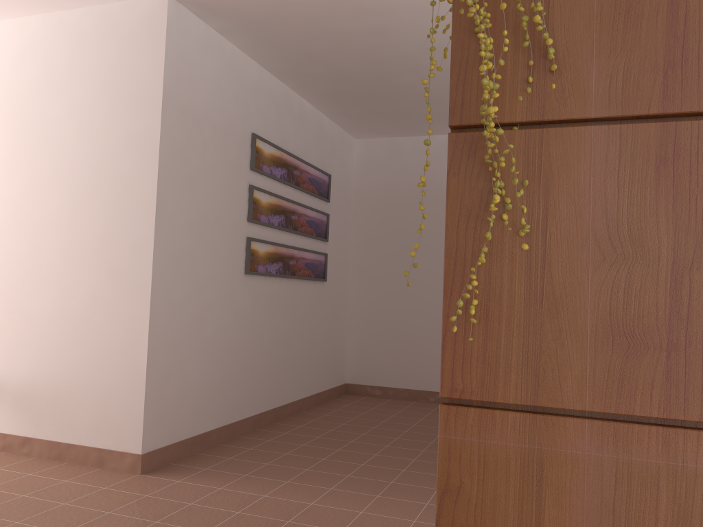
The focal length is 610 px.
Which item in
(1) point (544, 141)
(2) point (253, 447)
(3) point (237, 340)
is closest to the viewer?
(1) point (544, 141)

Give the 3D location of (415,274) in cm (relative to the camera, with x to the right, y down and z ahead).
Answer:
(61, 10, 574)

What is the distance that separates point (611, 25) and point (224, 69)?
3.25 meters

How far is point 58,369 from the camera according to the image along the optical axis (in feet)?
10.8

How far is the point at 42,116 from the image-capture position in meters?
3.46

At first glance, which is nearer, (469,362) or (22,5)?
(469,362)

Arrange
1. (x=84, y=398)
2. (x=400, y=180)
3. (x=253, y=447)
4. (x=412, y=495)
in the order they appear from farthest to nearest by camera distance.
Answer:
(x=400, y=180) > (x=253, y=447) > (x=84, y=398) > (x=412, y=495)

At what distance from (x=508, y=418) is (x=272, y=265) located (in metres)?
3.63

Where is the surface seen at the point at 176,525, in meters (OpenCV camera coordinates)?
(-0.70, 1.05, 2.43)

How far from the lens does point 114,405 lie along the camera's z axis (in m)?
3.17

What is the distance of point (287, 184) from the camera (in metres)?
4.59

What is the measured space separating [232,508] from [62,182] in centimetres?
201

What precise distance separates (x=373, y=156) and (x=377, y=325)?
165 cm

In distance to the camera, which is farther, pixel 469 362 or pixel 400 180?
pixel 400 180

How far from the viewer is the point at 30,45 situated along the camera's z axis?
3528mm

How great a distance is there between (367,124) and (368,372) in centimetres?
232

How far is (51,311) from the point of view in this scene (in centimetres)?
335

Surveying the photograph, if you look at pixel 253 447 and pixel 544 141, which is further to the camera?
pixel 253 447

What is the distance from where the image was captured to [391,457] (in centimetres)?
361

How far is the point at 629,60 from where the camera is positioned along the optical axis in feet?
2.71

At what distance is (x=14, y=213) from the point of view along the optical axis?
3.49m

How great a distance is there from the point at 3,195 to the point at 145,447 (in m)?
1.69

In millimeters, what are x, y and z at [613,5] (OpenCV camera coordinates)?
(361, -355, 838)
